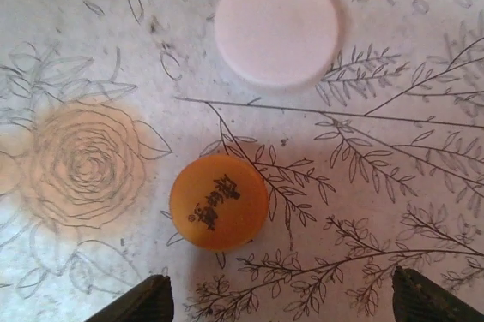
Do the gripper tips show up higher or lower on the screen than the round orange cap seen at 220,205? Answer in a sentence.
The gripper tips are lower in the 2D image.
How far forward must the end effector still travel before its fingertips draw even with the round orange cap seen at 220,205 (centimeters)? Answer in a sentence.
That'd be 1.3 cm.
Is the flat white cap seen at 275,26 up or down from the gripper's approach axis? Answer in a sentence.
It's up.
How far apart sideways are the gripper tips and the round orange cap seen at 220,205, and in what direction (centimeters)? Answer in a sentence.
I'd say 1.8 cm to the left.
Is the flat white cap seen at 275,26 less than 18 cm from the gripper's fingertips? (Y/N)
Y.
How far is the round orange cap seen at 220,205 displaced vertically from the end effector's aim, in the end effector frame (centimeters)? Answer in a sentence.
I'd say 2.0 cm up.
